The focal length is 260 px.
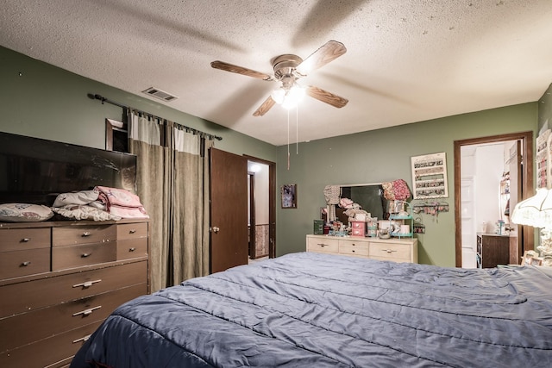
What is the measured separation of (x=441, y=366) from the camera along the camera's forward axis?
2.58ft

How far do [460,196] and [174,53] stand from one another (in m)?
3.67

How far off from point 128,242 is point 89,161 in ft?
2.79

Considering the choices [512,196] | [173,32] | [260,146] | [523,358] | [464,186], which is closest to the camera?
[523,358]

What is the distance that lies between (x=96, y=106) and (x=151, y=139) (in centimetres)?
59

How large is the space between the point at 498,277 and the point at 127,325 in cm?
217

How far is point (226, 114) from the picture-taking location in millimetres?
3395

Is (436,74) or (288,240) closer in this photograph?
(436,74)

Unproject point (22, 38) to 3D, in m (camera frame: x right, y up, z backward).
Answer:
(-1.81, 1.04, -1.87)

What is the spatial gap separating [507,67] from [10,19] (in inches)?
146

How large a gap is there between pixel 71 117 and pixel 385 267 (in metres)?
2.98

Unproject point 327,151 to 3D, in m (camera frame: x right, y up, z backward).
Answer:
(0.90, 0.57, -4.59)

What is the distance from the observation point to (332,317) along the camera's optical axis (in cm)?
114

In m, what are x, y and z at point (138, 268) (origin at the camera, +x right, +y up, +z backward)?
(-1.21, -0.74, -2.30)

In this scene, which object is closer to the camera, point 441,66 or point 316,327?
point 316,327

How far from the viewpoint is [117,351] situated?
114 cm

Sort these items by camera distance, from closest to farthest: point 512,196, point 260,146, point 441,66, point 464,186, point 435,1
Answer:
point 435,1 < point 441,66 < point 512,196 < point 260,146 < point 464,186

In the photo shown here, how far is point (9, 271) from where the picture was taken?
1.63m

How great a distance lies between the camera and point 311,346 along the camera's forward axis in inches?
35.9

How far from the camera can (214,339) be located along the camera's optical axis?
97 cm

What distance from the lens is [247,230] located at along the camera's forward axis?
411 cm

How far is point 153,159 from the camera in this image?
295 centimetres
